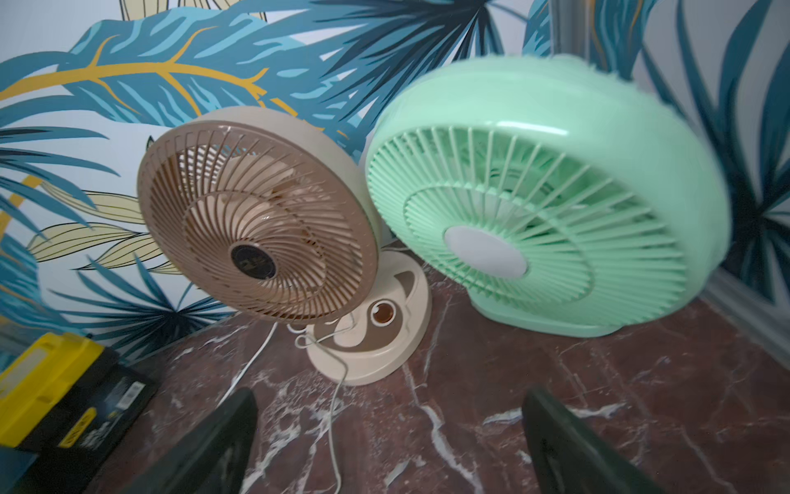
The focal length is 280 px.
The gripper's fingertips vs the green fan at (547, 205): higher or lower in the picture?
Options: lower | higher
lower
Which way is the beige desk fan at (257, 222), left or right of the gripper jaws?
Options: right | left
left
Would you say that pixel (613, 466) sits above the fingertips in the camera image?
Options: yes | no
no
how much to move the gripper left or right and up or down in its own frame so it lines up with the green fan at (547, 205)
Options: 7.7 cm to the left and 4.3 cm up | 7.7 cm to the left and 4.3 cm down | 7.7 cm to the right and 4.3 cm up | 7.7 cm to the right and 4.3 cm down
7.7 cm to the right and 4.3 cm up
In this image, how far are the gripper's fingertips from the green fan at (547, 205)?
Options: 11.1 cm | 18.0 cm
11.1 cm
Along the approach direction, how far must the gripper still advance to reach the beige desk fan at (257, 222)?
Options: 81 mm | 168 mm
168 mm
